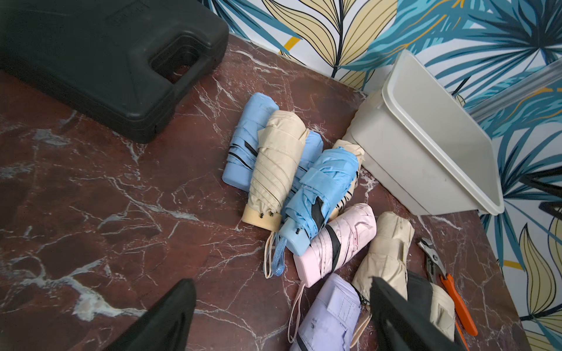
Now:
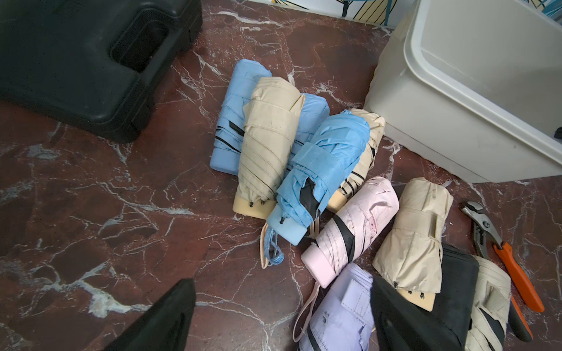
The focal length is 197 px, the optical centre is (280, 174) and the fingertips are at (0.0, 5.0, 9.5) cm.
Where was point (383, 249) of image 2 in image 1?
[361, 269]
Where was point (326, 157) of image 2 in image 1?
[329, 181]
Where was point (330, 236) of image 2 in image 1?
[321, 239]
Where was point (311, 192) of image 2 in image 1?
[319, 209]
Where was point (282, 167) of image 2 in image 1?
[289, 186]
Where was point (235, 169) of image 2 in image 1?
[246, 183]
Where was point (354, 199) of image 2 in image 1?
[343, 215]
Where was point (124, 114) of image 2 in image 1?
[154, 117]
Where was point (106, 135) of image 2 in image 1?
[127, 133]
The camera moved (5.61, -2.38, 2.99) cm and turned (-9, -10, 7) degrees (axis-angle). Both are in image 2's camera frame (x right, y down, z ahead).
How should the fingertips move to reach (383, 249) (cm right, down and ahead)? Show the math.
Match in image 1: (361, 269)
Lens distortion: small
With the camera's turn undone = (361, 269) rotated by (9, 10, -7) degrees = (408, 228)
Shift in x = 408 - 383 = 25 px
Pixels from centre = 408 - 280 = 128 px
Depth = (focal length * move right - pixels from centre * move ahead) / shift = (197 * 5.61 - 128 * 2.99) / 25 = (1105.17 - 382.72) / 25 = 722.45 / 25 = 28.9 cm
Right of the camera: about 15.1 cm
Down from the camera: about 10.2 cm
Offset = (right, down, depth) - fingertips = (15.1, 10.2, 28.9) - (0.0, 5.0, 9.5) = (15.1, 5.2, 19.4) cm
Between the fingers? no
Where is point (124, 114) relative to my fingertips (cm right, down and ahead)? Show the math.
Match in image 1: (154, 117)
Lens distortion: small
With the camera's turn undone = (154, 117) rotated by (9, 10, -7) degrees = (186, 102)
Shift in x = 186 - 124 = 62 px
Pixels from centre = 186 - 280 = -94 px
Depth = (focal length * move right - pixels from centre * move ahead) / shift = (197 * 5.61 - (-94) * 2.99) / 62 = (1105.17 - (-281.06)) / 62 = 1386.23 / 62 = 22.4 cm
Right of the camera: about -17.7 cm
Down from the camera: about -6.4 cm
Offset = (right, down, depth) - fingertips = (-17.7, -6.4, 22.4) - (0.0, 5.0, 9.5) = (-17.7, -11.4, 12.9) cm
Between the fingers? no
